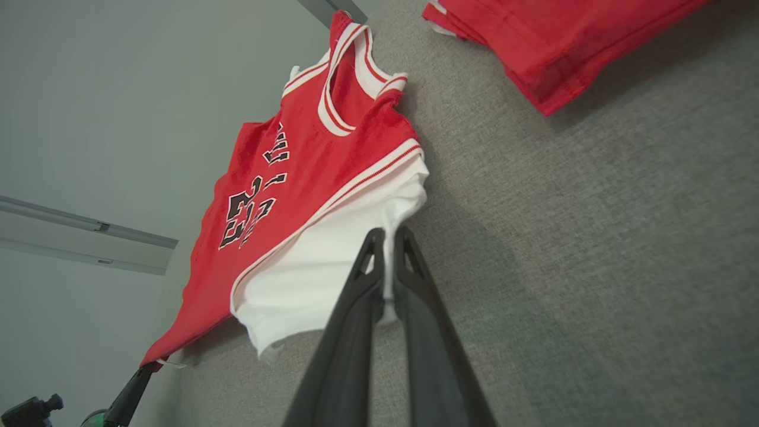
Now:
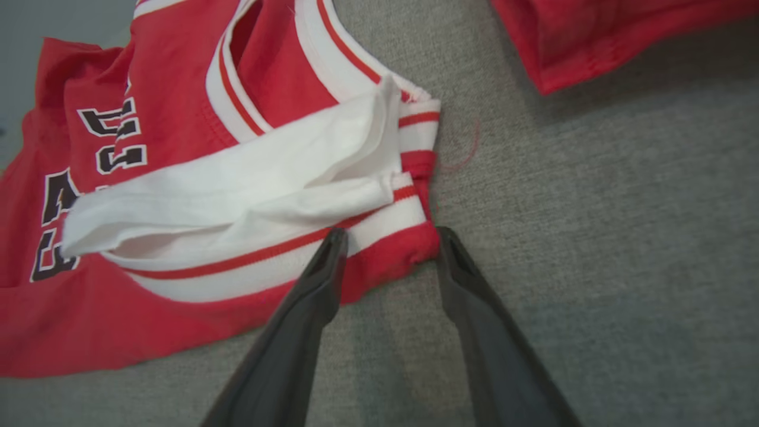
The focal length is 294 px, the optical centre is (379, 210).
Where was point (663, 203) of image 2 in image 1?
[657, 157]
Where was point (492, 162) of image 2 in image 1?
[532, 163]
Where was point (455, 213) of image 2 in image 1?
[514, 201]
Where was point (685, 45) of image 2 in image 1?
[647, 51]
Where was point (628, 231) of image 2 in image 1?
[638, 182]
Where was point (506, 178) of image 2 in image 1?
[544, 171]
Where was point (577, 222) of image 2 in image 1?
[600, 186]
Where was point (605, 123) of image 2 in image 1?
[603, 118]
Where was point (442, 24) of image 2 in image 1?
[478, 87]
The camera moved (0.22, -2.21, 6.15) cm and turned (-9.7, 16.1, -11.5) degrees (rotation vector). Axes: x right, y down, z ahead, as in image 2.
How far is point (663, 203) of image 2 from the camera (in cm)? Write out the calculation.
Match in image 1: (657, 157)
Lens distortion: too large to triangulate
Depth ≈ 8.2 cm
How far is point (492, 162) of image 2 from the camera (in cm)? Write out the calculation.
Match in image 1: (532, 163)
Lens distortion: small
Corrected for the turn = (532, 163) rotated by (9.7, -16.1, 11.5) degrees = (452, 140)
Parallax in x = 452 - 492 = -40 px
Pixels from centre = 452 - 379 = 73 px
Depth = (focal length · move right - pixels from centre · move ahead) / parallax = (294 · 0.22 - 73 · 6.15) / (-40) = (64.68 - 448.95) / (-40) = -384.27 / (-40) = 9.6 cm
